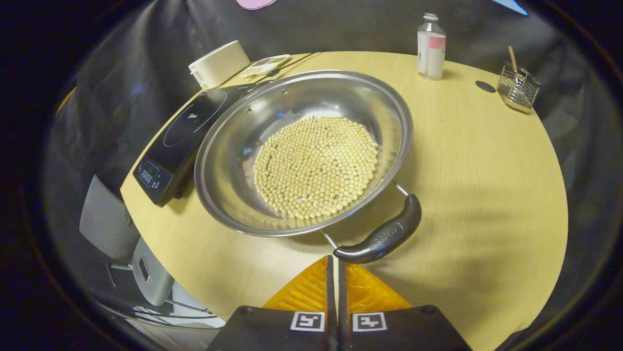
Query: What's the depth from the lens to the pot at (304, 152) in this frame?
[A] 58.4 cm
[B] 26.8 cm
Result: [B]
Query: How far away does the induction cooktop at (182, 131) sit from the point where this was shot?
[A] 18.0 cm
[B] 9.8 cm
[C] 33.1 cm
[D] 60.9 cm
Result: [C]
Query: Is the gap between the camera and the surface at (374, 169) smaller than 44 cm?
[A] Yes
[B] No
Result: [A]
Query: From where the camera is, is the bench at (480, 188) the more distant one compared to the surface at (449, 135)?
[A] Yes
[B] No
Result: [B]
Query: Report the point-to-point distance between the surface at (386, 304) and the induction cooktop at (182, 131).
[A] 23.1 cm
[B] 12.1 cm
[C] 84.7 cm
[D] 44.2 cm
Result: [D]
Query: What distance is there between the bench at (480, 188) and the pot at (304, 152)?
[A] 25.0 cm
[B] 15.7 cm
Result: [A]
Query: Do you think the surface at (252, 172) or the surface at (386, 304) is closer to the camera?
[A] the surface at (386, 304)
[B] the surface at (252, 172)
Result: [A]
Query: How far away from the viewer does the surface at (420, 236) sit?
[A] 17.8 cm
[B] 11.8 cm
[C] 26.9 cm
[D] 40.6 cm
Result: [A]
